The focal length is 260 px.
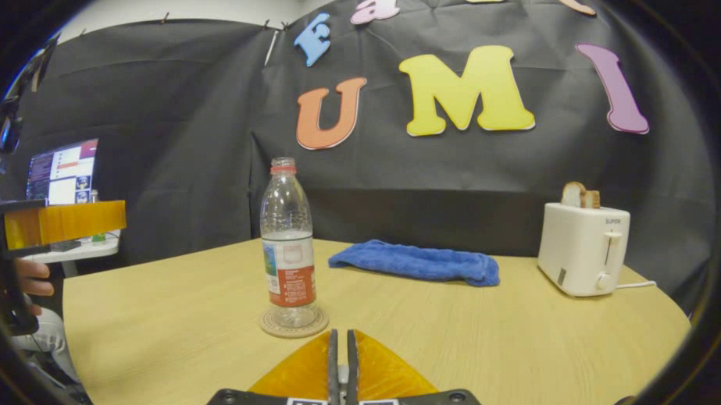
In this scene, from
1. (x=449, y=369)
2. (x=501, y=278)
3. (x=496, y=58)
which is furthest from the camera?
(x=496, y=58)

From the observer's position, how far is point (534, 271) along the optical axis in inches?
16.13

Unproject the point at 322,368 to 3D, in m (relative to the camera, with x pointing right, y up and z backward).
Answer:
(-0.016, -0.085, -0.088)

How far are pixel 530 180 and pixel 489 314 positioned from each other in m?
0.370

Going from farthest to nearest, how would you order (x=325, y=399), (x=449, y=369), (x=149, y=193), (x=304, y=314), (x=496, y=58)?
1. (x=149, y=193)
2. (x=496, y=58)
3. (x=304, y=314)
4. (x=449, y=369)
5. (x=325, y=399)

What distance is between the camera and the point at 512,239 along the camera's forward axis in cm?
50.6

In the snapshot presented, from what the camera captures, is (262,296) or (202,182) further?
(202,182)

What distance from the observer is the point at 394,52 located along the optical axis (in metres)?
0.672

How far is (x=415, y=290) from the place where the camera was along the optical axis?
1.216 ft

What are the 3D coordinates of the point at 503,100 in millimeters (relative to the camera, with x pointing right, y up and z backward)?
(352, 292, -490)

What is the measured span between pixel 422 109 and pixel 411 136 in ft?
0.318

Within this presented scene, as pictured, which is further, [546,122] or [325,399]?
[546,122]

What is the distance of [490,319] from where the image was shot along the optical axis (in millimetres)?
254

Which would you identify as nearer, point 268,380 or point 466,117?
point 268,380

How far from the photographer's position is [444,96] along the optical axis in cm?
59.0

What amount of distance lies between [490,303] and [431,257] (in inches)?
7.85

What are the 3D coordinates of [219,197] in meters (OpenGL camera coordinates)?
(-0.591, 0.037, -0.930)

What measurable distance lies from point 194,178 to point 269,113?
452mm

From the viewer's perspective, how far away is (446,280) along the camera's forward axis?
0.410 m

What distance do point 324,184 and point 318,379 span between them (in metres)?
0.732

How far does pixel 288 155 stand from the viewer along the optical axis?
2.877 feet

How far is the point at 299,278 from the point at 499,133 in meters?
0.555

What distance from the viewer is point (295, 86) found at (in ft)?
3.036
